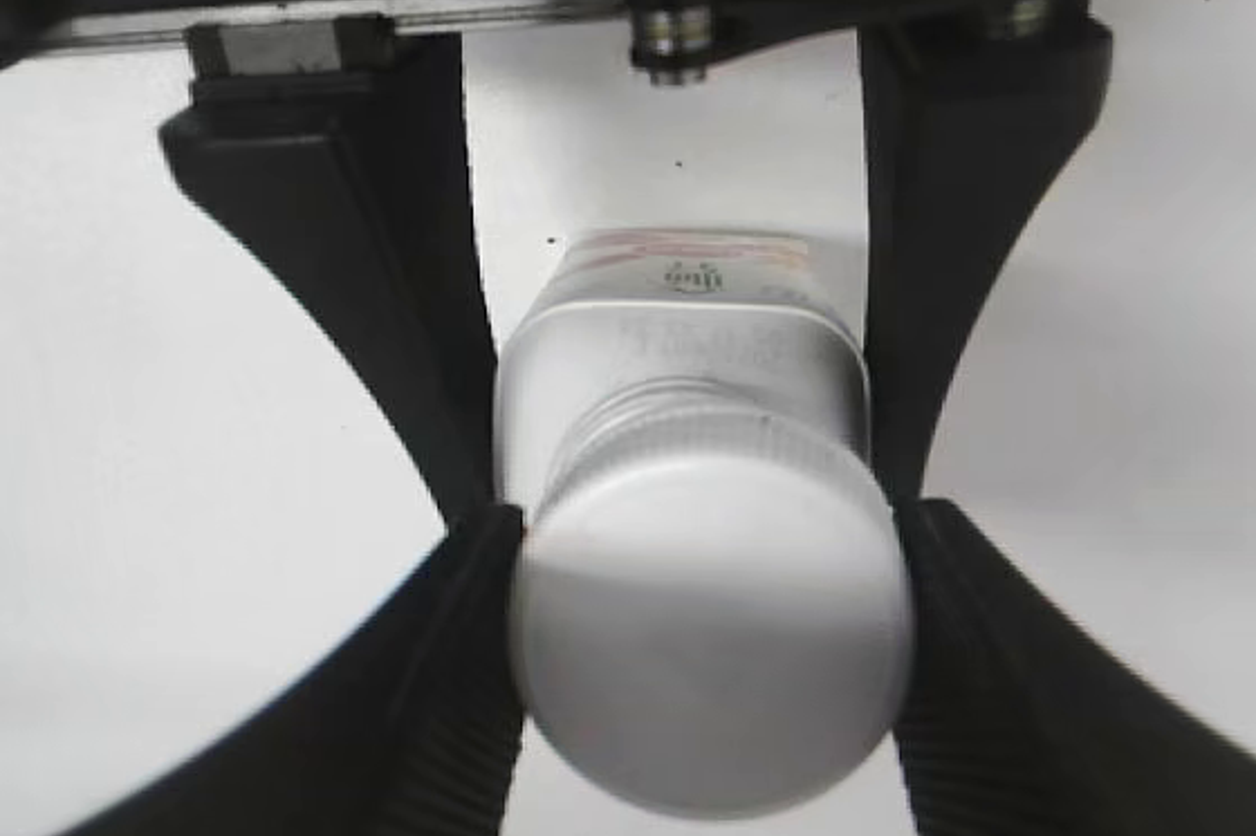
Estimate the cap at (x=707, y=621)'s real width, not how big it looks in the image.

about 38 mm

distance from camera to the cap at (x=707, y=621)?

about 101 mm

How long would a straight line from the bottle at (x=673, y=332) to the cap at (x=707, y=621) be?

about 65 mm

